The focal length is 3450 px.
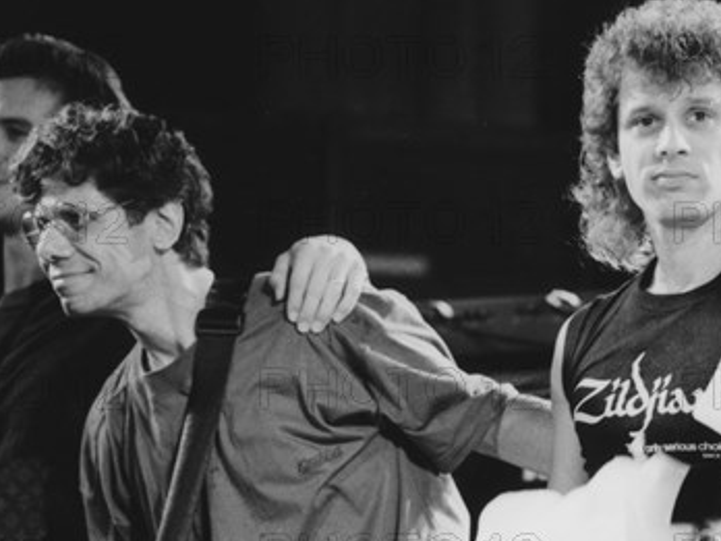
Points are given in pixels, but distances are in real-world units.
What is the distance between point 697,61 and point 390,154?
3.44ft

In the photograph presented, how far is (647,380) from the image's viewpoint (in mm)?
6875

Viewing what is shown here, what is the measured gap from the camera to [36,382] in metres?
8.13

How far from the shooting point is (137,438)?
7.62m

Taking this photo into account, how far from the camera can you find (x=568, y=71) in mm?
7493

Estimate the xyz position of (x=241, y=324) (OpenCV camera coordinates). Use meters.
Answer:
(-0.26, 0.12, 7.53)

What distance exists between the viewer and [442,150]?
7723 mm

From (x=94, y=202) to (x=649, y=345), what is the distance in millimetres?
1465

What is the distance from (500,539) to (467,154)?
0.91 metres

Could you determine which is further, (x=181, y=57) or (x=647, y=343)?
(x=181, y=57)

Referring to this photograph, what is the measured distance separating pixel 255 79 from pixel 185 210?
1.39 ft

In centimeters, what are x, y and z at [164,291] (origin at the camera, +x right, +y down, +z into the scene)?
(-44, 5, 771)

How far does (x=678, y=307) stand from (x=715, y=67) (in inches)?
19.4

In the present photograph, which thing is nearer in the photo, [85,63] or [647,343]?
[647,343]

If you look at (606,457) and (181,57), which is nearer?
(606,457)

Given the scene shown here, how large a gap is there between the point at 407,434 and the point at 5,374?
1319mm

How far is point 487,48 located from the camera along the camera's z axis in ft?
25.4

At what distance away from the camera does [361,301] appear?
292 inches

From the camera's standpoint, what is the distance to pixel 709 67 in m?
6.93

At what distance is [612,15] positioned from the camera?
7.37 meters

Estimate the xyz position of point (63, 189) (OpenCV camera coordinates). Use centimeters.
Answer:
(-67, -18, 775)
